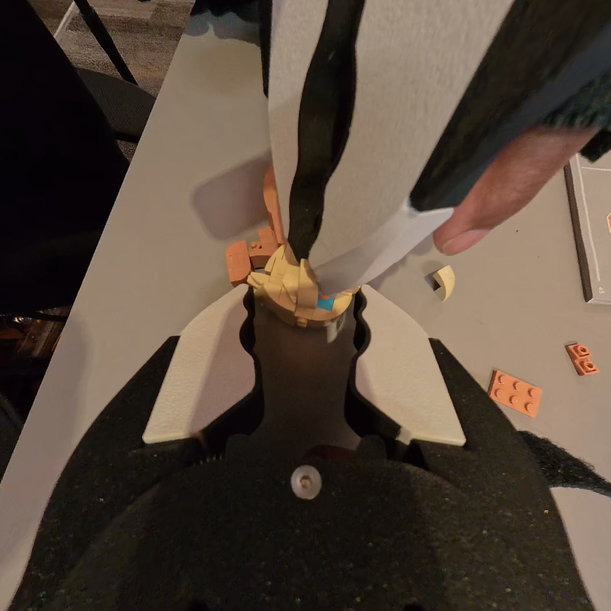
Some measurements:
1. What's the distance from my viewpoint to the booklet at x=592, y=231?
(A) 16.2 cm
(B) 1.5 cm
(C) 7.4 cm
(D) 3.3 cm
(A) 16.2 cm
2. Can you tell how far the orange plate at x=516, y=393 is from the camera?
(A) 23.4 cm
(B) 13.9 cm
(C) 8.3 cm
(D) 5.0 cm
(B) 13.9 cm
3. i need the depth for the spot at pixel x=213, y=70
(A) 72.7 cm
(B) 39.3 cm
(C) 21.2 cm
(D) 11.4 cm
(C) 21.2 cm
4. Is it the spot at pixel x=498, y=396 or the spot at pixel x=418, y=442 that's farther from the camera?
(A) the spot at pixel x=498, y=396
(B) the spot at pixel x=418, y=442
(A) the spot at pixel x=498, y=396
5. Length of the straight line joining the booklet at x=592, y=231 and the orange plate at x=516, y=393?
(A) 25.9 cm
(B) 11.8 cm
(B) 11.8 cm
6. I'd like the distance from the camera to the spot at pixel x=337, y=366.
(A) 14.9 cm
(B) 30.3 cm
(A) 14.9 cm
